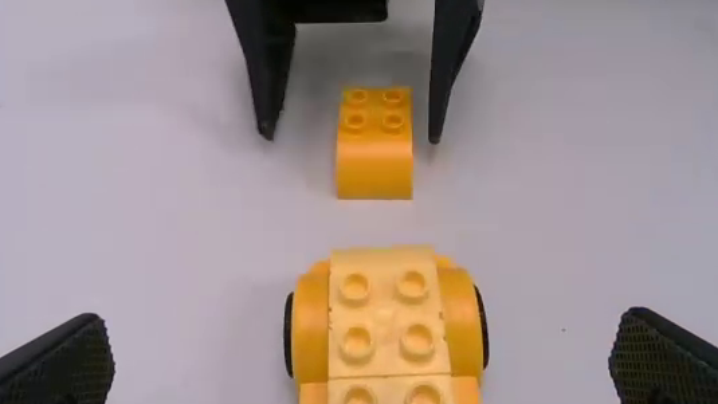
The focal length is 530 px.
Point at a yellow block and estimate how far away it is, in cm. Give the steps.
Location: (373, 132)
Endpoints: (337, 142), (411, 142)
Size in pixels = 411 − 337 = 74 px
Physical size ≈ 3.0 cm
Depth = focal length × physical size ÷ size in pixels = 530 × 3.0 ÷ 74 = 21.5 cm
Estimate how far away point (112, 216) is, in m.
0.222
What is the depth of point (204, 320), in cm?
18.8
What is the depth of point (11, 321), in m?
0.190
